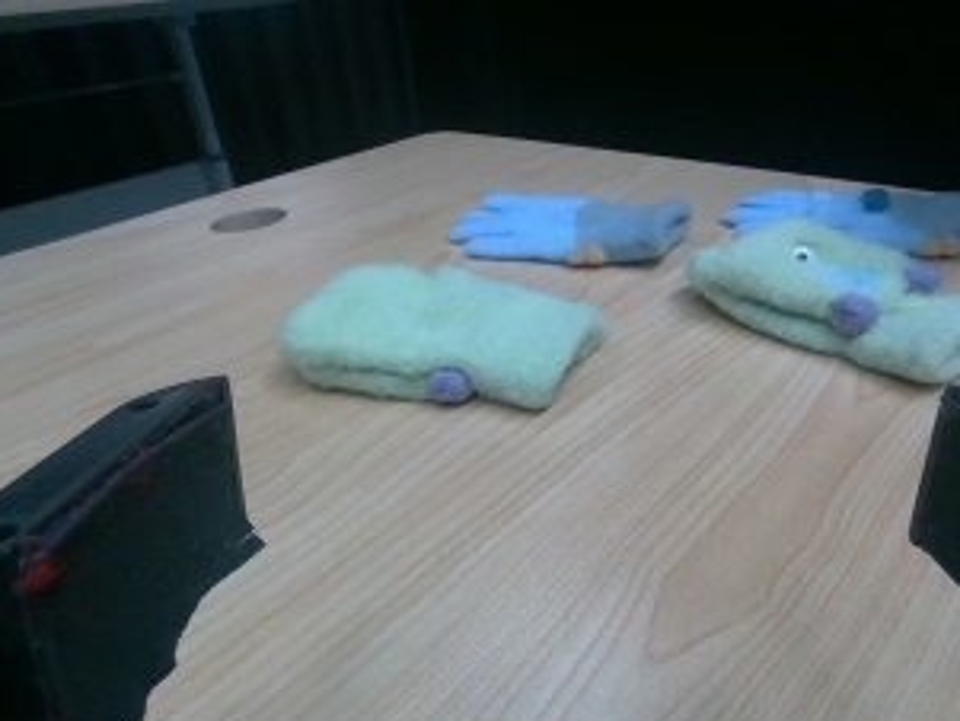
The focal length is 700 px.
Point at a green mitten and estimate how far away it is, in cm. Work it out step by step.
Position in the image: (438, 333)
Edge pixels: (289, 319), (594, 349)
Apparent size = sqrt((594 - 289)^2 + (349 - 319)^2) = 306 px
Physical size: about 11.6 cm
Depth = focal length * physical size / apparent size = 700 * 11.6 / 306 = 26.5 cm
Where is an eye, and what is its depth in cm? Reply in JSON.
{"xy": [805, 256], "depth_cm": 28.2}
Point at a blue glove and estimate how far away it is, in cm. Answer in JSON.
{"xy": [572, 228], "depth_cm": 36.7}
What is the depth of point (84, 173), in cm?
154.2
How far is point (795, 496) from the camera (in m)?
0.193
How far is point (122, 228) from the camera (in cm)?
47.1
